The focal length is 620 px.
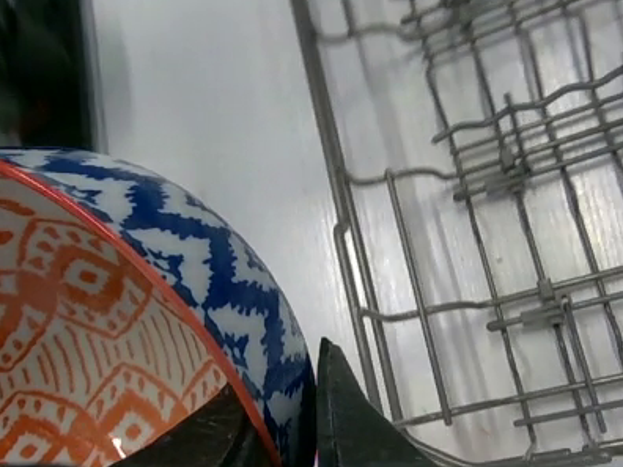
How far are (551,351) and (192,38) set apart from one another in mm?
361

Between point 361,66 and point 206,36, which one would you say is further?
point 206,36

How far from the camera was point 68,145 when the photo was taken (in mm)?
528

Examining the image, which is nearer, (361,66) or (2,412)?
(2,412)

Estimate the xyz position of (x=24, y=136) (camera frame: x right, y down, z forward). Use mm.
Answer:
(-253, -85, 553)

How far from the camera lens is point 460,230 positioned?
0.389m

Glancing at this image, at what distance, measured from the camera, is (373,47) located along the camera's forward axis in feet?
1.449

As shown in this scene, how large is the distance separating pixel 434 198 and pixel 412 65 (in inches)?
3.76

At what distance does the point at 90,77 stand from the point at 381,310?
329 mm

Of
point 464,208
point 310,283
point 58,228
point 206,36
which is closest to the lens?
point 58,228

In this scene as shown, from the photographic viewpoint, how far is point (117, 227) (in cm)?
9.9

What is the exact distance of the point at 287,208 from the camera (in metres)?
0.443

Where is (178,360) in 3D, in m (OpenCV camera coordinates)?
(-0.035, 0.034, 0.161)

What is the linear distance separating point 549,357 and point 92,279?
27.9 cm

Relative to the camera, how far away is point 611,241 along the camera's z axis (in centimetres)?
35.2

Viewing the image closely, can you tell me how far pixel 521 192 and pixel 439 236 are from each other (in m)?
0.056

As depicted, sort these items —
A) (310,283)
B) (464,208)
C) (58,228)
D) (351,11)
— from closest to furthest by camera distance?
(58,228)
(464,208)
(310,283)
(351,11)

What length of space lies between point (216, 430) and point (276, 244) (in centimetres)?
35.1

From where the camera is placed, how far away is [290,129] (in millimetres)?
455

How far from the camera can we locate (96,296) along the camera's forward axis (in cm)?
16.4

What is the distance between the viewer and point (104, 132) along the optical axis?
1.728 ft

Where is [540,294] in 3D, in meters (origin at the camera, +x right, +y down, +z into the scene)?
(0.133, 0.036, 0.356)
